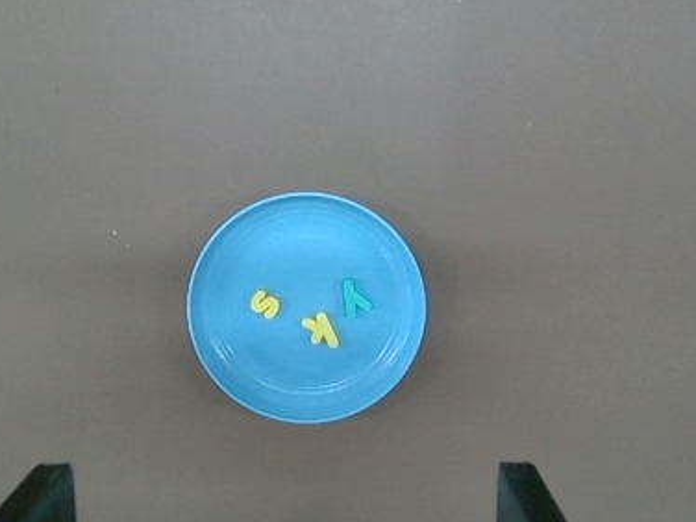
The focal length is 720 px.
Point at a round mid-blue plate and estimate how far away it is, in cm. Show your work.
Position in the image: (304, 291)
Endpoints: (187, 308), (424, 308)
Apparent size = 424 - 187 = 237 px
Actual size ≈ 19.6 cm
Distance = focal length * actual size / apparent size = 720 * 19.6 / 237 = 59.5 cm
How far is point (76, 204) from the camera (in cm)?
60.3
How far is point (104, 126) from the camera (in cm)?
59.4
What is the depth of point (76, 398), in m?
0.63
